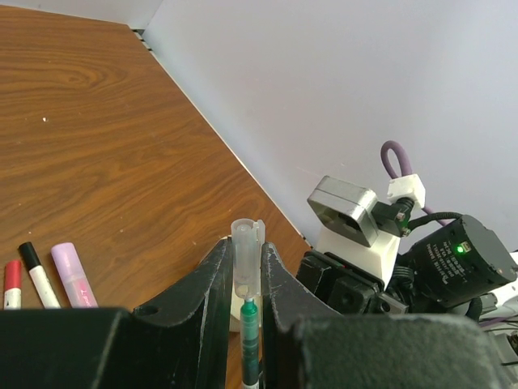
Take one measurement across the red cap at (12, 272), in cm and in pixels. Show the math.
True size ≈ 2.8 cm
Opposite edges: (12, 288), (13, 260)
Apparent size = √((13 − 12)² + (288 − 260)²) = 28 px
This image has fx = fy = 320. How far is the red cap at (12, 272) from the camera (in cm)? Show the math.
Depth = focal length × true size / apparent size = 320 × 2.8 / 28 = 32.0 cm
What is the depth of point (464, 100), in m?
0.592
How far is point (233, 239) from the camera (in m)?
0.138
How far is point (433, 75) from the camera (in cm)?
59.9
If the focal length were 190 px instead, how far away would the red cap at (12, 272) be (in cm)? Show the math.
Depth = focal length × true size / apparent size = 190 × 2.8 / 28 = 19.0 cm
